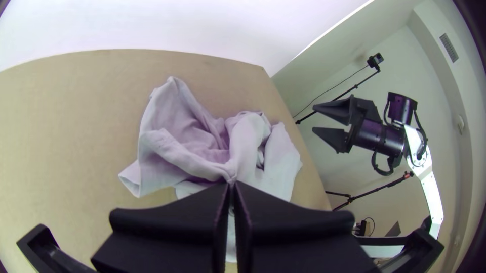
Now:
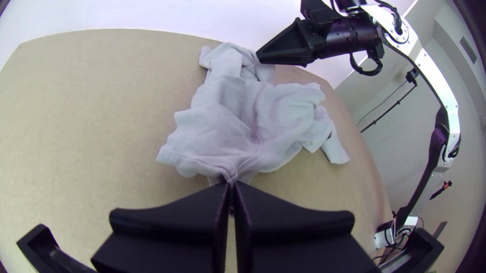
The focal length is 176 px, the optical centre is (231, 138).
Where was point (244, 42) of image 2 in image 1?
[142, 41]
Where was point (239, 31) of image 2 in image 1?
[132, 31]
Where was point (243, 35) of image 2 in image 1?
[139, 34]
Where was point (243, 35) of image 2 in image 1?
[138, 34]
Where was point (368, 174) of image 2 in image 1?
[298, 182]
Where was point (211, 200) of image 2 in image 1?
on the gripper
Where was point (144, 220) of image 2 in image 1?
on the gripper
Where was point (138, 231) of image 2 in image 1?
on the gripper
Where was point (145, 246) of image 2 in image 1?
on the gripper
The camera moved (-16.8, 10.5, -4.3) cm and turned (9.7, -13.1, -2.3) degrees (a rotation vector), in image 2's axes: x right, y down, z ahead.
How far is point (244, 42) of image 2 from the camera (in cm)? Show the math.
In image 1: (142, 41)
Lens distortion: too large to triangulate
Depth by eye ≈ 47.7 cm
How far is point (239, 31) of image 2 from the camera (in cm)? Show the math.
In image 1: (132, 31)
Lens distortion: too large to triangulate
Depth by eye ≈ 44.0 cm
